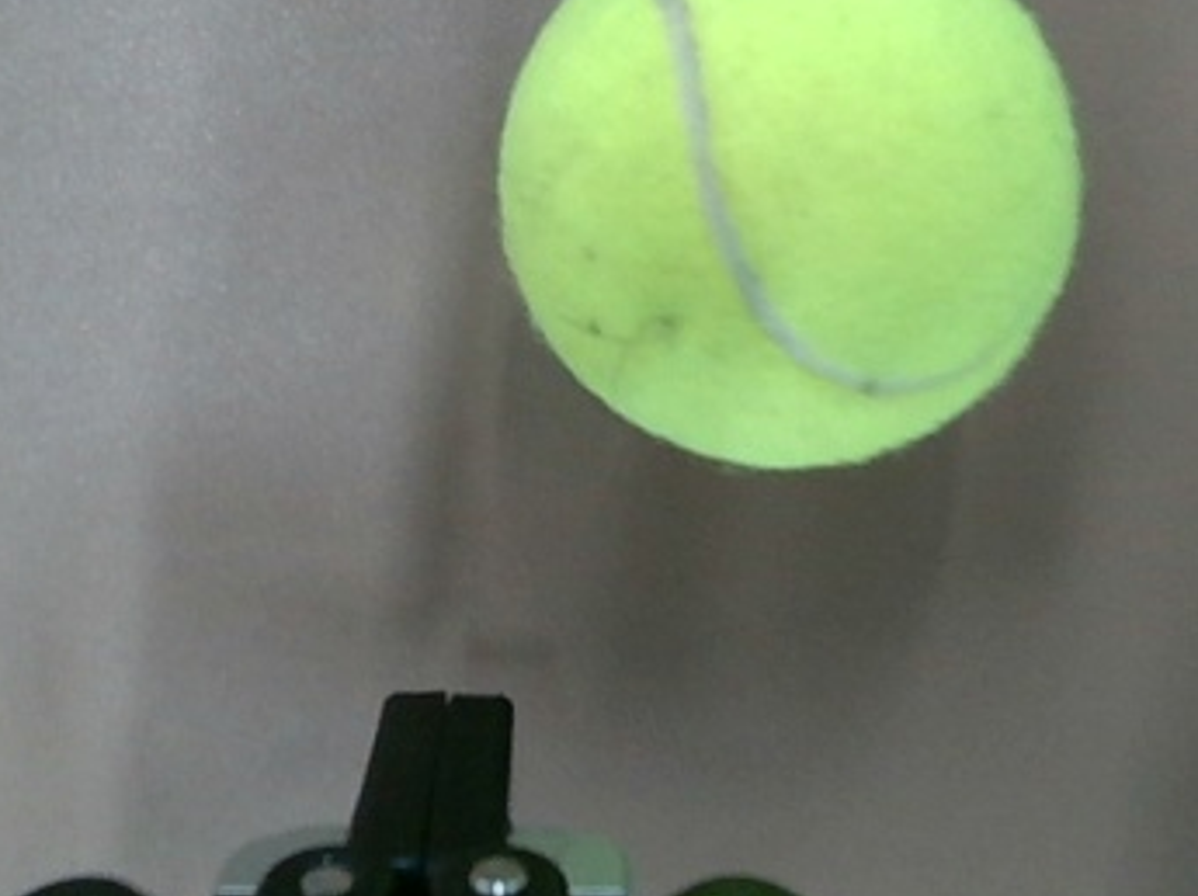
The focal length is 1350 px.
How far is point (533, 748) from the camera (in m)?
0.171
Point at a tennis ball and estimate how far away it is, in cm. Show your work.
Pixel: (789, 185)
Edge pixels: (501, 180), (1078, 180)
Size in the image = 1078 - 501 = 577 px
True size: about 5.1 cm
Distance = focal length * true size / size in the image = 1350 * 5.1 / 577 = 11.9 cm
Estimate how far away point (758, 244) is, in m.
0.111
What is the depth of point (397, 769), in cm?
14.3
